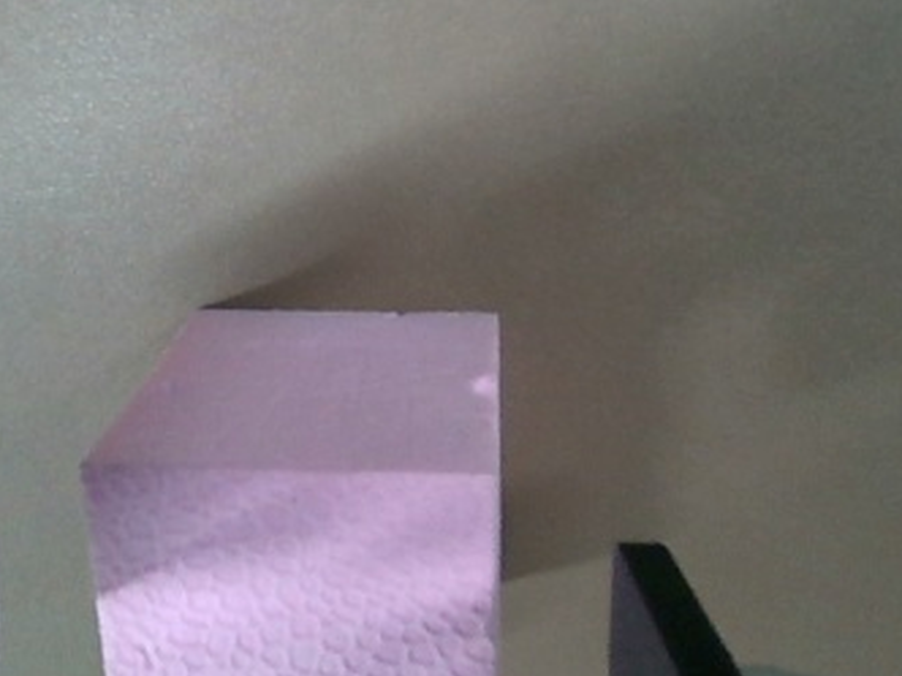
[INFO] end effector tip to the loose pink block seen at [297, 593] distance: 0.6 in.
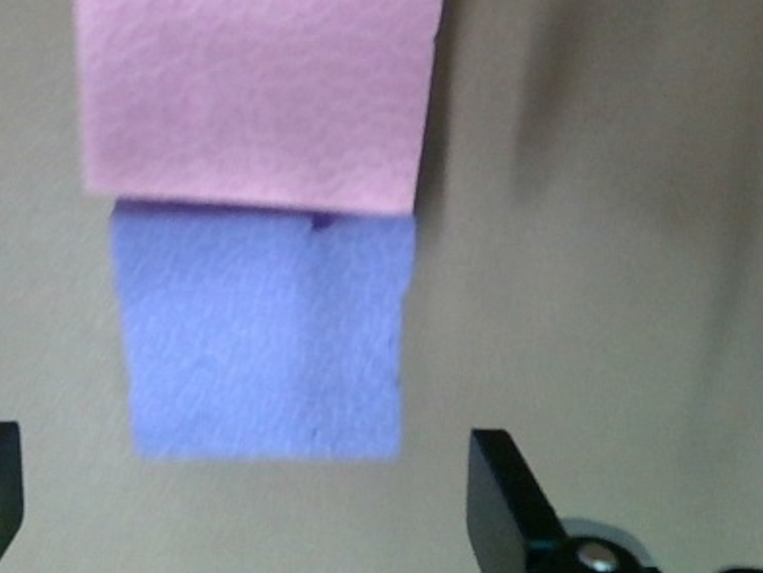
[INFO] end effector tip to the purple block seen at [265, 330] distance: 1.2 in.
